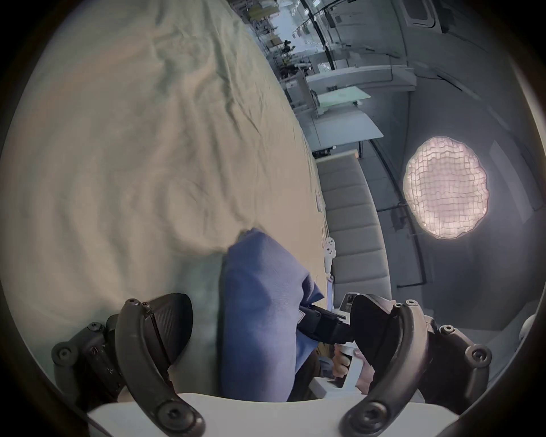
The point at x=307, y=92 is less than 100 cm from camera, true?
No.
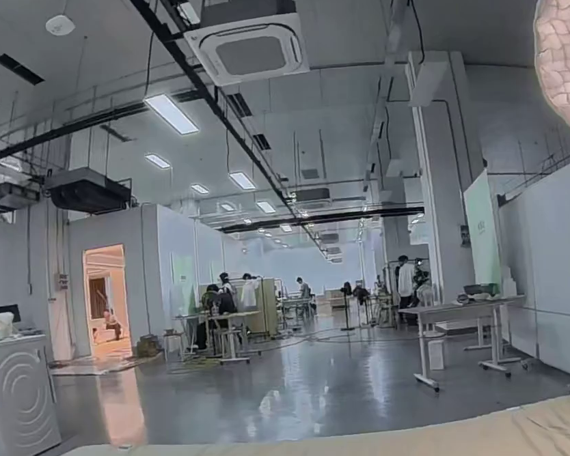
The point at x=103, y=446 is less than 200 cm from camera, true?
Yes.
